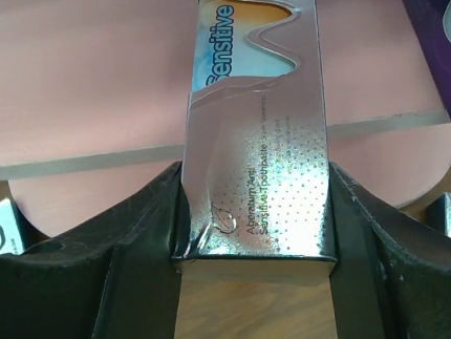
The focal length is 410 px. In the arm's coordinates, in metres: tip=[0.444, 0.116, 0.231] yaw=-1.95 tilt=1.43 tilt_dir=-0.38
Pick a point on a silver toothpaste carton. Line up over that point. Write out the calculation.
Silver toothpaste carton: at (256, 223)
Going straight down, the gripper lands at: (255, 171)
Gap right in the picture ≈ -0.001 m
Gap up in the picture ≈ -0.025 m
Picture right, in the arm's axes = (cos(yaw), sin(yaw)) = (cos(-1.95), sin(-1.95)) = (-0.370, -0.929)
Picture up, in the arm's axes = (-sin(yaw), cos(yaw)) = (0.929, -0.370)
Move = gap right × picture right + gap up × picture up = -0.001 × (-0.370, -0.929) + (-0.025) × (0.929, -0.370) = (-0.023, 0.010) m
Target = tip + move = (0.444, 0.116) + (-0.023, 0.010) = (0.421, 0.126) m
Length of the move = √((-0.023)² + 0.010²) = 0.025 m
Lined up before moving (within 0.02 m)? 0.025 ≥ 0.02, so no
